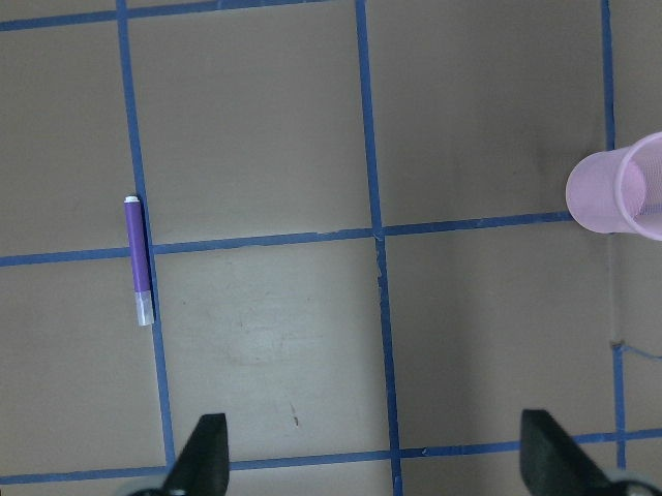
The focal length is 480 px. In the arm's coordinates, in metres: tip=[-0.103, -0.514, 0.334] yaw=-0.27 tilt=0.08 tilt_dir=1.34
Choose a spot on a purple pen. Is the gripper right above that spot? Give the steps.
Purple pen: at (131, 204)
Where the gripper would land: (349, 295)
Offset right in the image ≈ -0.219 m
Offset up in the image ≈ 0.099 m
Image right, in the arm's axes = (cos(yaw), sin(yaw)) = (cos(-0.27), sin(-0.27)) = (0.964, -0.267)
Image up, in the arm's axes = (-sin(yaw), cos(yaw)) = (0.267, 0.964)
Move = offset right * image right + offset up * image up = -0.219 * (0.964, -0.267) + 0.099 * (0.267, 0.964) = (-0.185, 0.154) m
Goal = tip + move = (-0.103, -0.514) + (-0.185, 0.154) = (-0.288, -0.360) m
Distance to move = sqrt((-0.185)^2 + 0.154^2) = 0.241 m
Lined up (within 0.02 m)? 0.241 >= 0.02, so no
